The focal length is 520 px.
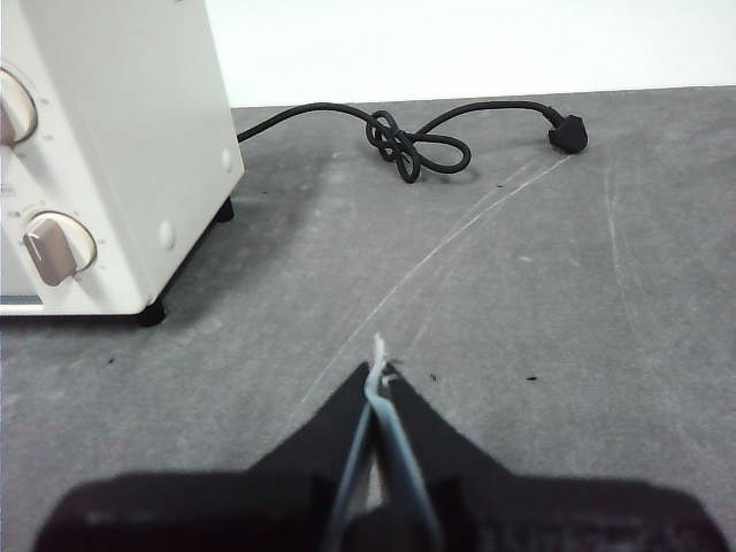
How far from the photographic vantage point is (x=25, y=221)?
0.891 ft

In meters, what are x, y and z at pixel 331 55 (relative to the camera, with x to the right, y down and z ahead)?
(-0.061, -0.293, 0.696)

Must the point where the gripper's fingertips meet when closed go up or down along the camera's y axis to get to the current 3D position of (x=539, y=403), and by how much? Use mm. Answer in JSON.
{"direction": "down", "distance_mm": 40}

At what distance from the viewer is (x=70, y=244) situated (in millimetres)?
277

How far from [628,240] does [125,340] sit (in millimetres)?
355

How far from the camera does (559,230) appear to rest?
40.4cm

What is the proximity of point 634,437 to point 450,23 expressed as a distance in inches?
22.43

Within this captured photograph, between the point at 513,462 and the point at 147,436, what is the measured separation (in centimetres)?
18.2

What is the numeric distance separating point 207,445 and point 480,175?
1.160ft

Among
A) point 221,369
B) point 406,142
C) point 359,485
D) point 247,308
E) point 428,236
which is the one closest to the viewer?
point 359,485

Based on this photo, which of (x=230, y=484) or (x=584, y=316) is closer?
(x=230, y=484)

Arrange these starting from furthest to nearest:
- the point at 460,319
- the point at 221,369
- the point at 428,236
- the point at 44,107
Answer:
the point at 428,236, the point at 460,319, the point at 221,369, the point at 44,107

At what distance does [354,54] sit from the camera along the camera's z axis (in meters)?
0.69

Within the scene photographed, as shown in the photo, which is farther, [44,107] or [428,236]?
[428,236]

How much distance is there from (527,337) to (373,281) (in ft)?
0.38

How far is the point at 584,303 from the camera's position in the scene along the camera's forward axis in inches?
12.94

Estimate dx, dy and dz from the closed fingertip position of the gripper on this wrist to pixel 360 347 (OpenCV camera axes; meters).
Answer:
(-0.010, 0.018, 0.176)

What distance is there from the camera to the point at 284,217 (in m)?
0.46

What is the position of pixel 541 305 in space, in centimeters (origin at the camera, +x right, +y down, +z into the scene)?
(10.4, 2.0, 33.0)

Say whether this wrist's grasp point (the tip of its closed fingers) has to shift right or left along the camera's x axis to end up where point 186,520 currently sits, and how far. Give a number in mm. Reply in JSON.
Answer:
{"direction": "left", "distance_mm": 19}

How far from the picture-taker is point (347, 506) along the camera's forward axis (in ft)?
0.28

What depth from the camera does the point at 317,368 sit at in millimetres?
298

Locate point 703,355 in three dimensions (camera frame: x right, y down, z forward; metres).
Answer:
(0.178, 0.045, 0.284)

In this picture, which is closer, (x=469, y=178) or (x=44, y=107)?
(x=44, y=107)

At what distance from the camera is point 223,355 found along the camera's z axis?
313mm

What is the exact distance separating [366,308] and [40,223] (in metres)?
0.19

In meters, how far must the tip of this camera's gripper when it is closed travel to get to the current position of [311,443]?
0.05
